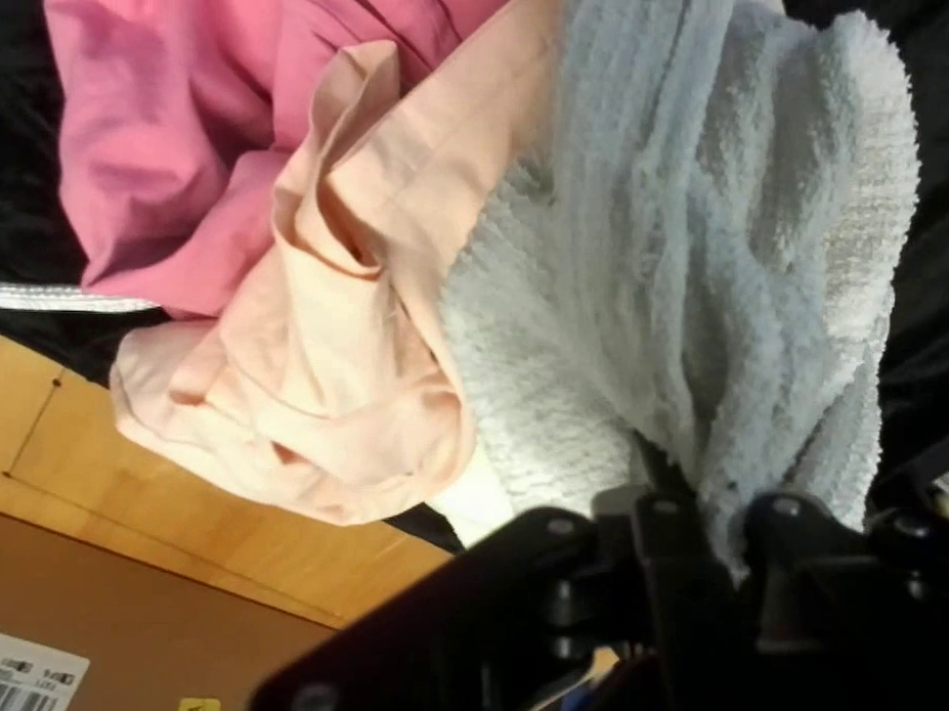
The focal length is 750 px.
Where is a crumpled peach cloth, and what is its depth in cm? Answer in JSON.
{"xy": [349, 349], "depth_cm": 28.1}
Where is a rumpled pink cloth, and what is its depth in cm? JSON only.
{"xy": [187, 154], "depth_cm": 28.2}
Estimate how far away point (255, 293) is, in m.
0.288
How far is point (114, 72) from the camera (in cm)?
27.5
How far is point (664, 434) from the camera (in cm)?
14.9
